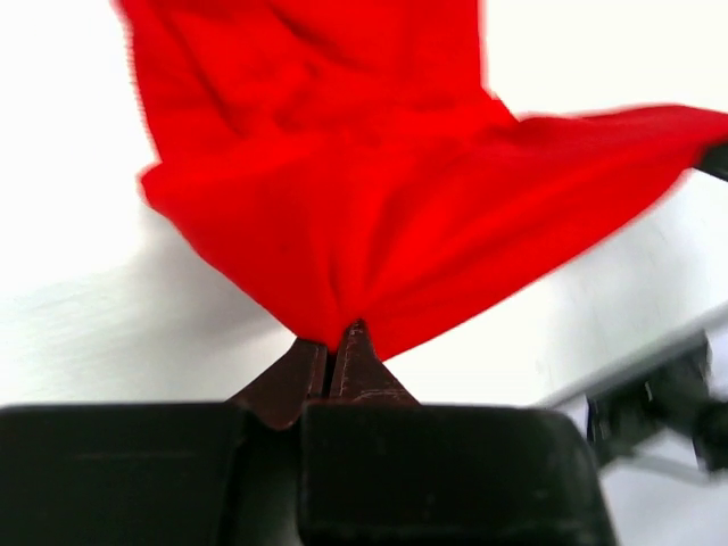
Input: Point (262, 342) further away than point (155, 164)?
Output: Yep.
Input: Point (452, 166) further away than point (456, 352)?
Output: Nope.
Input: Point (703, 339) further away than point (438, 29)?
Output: Yep.
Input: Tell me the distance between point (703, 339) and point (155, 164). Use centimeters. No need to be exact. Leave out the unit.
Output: 62
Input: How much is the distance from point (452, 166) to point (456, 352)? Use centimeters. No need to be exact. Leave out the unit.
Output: 16
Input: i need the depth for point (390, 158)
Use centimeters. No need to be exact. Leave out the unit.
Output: 28
